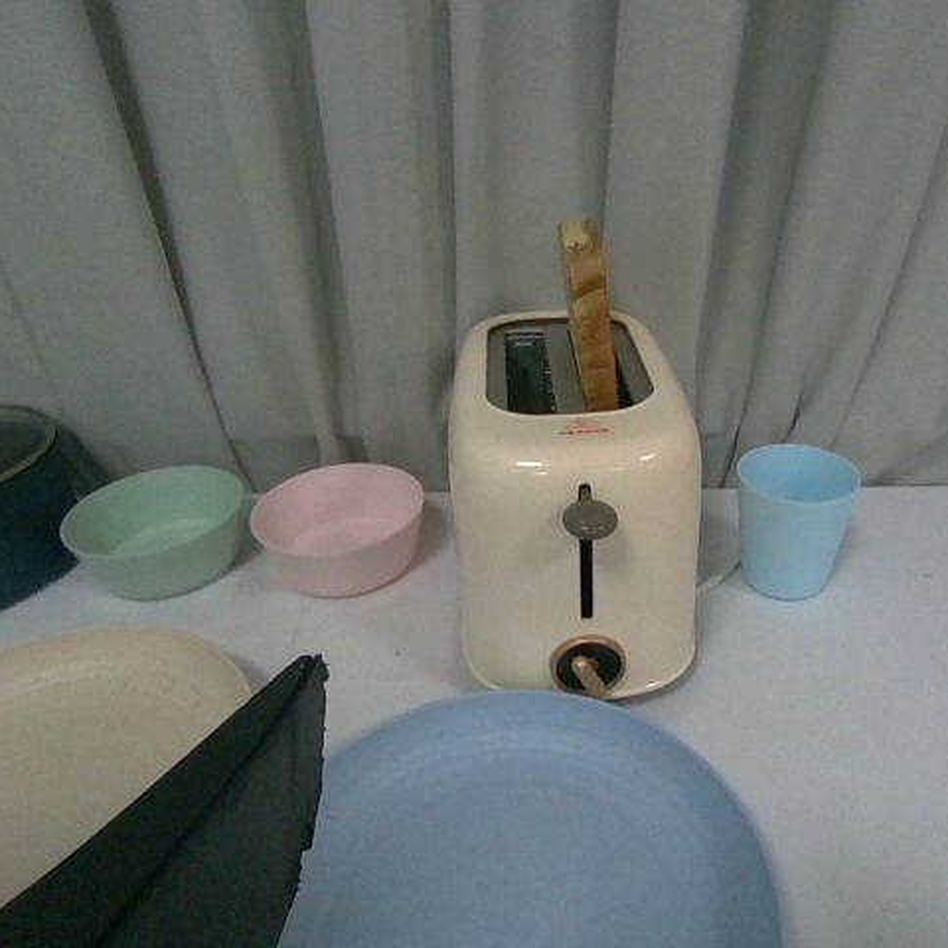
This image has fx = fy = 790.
In the camera image, with column numbers increasing leftward, does the blue cup have a smaller or larger column number than the gripper?
Answer:
Smaller
Shifting the gripper to the camera's left: is that moving closer to the blue cup?
Answer:
No
